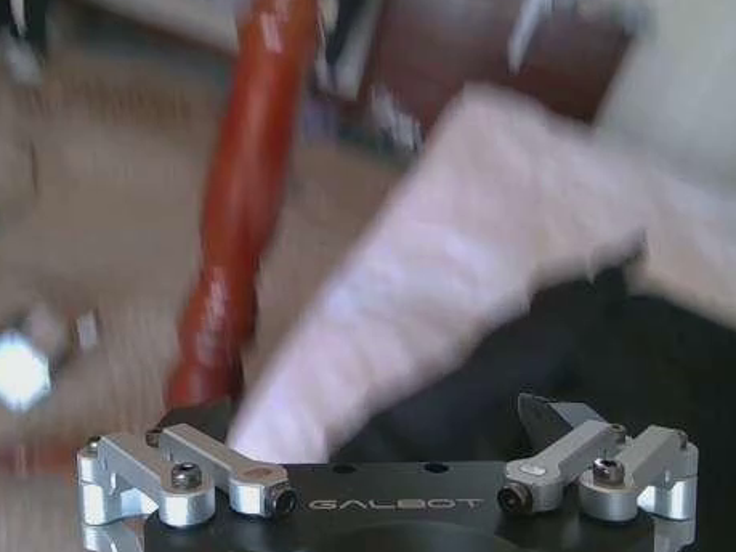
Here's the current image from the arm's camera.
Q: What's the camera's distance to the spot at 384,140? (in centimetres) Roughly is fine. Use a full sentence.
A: Seen from the camera, the spot at 384,140 lies at a depth of 312 cm.
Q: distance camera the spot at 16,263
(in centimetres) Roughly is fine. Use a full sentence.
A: The spot at 16,263 is at a depth of 151 cm.
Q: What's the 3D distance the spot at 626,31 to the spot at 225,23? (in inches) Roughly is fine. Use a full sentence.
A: A string stretched from the spot at 626,31 to the spot at 225,23 would measure 72 in.
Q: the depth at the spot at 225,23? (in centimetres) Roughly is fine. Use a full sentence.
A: Looking through the camera, the spot at 225,23 is about 296 cm away.
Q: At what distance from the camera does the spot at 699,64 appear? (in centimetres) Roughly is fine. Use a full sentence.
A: The distance between the lens and the spot at 699,64 is 327 cm.
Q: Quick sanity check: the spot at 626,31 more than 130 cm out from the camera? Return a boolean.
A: True
